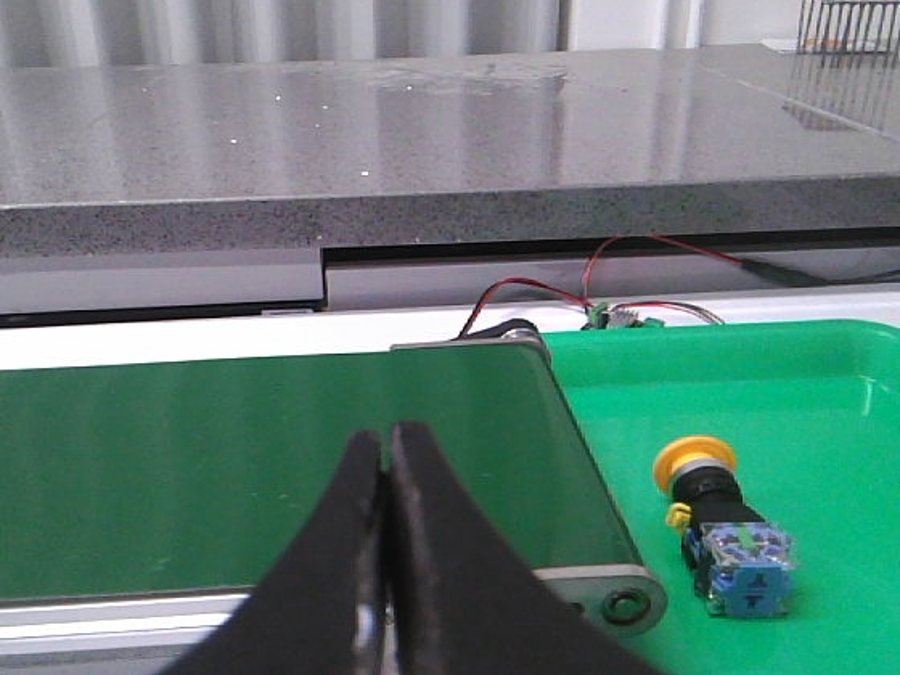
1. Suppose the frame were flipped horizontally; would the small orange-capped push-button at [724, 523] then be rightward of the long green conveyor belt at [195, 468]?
no
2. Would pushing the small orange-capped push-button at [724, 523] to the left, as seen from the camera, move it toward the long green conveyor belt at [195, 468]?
yes
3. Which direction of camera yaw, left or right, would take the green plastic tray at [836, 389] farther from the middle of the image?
left
